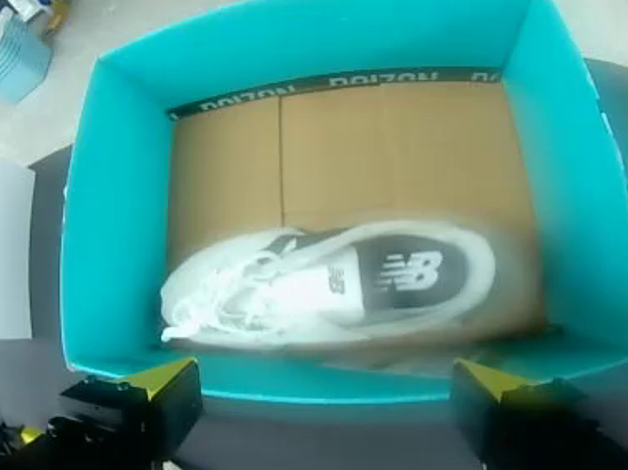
<question>If the picture were rotated 90 degrees to the left, would the teal shoebox sit above or below the shoe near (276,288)?</question>
<answer>Above</answer>
<question>Is it wrong to say that the shoe sits left of the teal shoebox from the camera's point of view?</question>
<answer>No</answer>
